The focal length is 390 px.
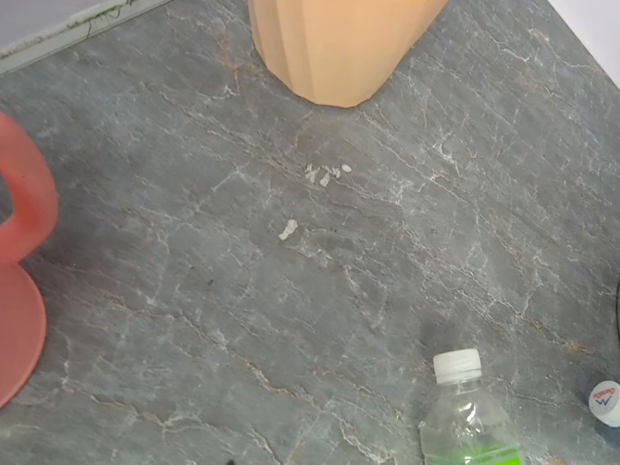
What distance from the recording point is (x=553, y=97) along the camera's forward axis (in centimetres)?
42.2

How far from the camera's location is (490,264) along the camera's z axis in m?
0.322

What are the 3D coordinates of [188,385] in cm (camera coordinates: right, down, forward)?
(-6.7, 8.4, 24.8)

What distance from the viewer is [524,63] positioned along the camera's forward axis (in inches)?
16.84

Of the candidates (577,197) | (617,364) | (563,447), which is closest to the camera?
(563,447)

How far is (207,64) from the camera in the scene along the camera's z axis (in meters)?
0.326

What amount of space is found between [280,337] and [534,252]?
0.811 feet

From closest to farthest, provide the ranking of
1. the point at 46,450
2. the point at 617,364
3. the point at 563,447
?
the point at 46,450 < the point at 563,447 < the point at 617,364

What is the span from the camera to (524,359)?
11.69 inches

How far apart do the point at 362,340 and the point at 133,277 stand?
5.68 inches

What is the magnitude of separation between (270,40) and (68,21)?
0.124 metres

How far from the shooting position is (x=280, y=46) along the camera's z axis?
0.292 m

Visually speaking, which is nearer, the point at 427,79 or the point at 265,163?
the point at 265,163

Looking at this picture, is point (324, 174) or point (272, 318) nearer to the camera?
point (272, 318)

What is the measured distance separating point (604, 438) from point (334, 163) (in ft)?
1.063

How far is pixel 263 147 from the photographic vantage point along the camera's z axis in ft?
1.024

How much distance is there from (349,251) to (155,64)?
0.580 ft

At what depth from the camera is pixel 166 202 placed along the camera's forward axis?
283mm

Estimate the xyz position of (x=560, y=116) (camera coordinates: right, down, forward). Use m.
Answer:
(0.291, -0.129, 0.415)

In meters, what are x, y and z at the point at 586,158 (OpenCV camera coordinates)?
(0.320, -0.084, 0.403)

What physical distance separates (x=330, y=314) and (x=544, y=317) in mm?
202

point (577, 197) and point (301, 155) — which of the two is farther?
point (577, 197)

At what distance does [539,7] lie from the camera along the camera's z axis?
18.68 inches
